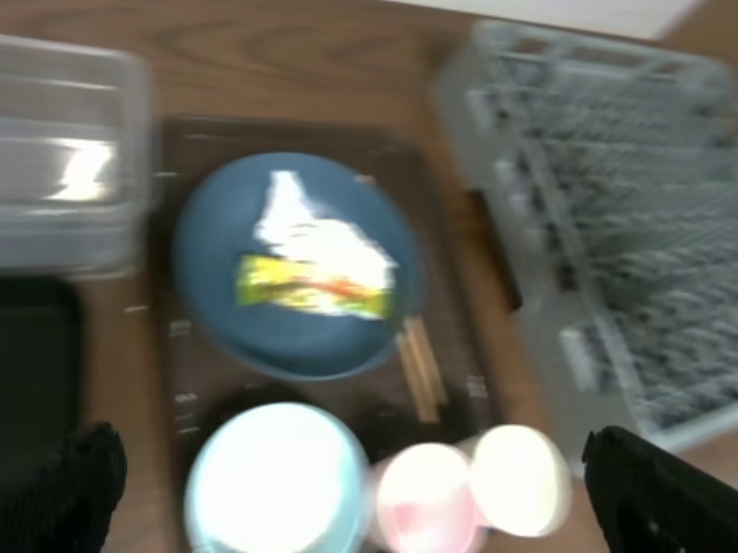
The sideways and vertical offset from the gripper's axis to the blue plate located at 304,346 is 4.2 centimetres left and 17.1 centimetres down.
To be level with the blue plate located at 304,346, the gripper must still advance 28.8 centimetres.
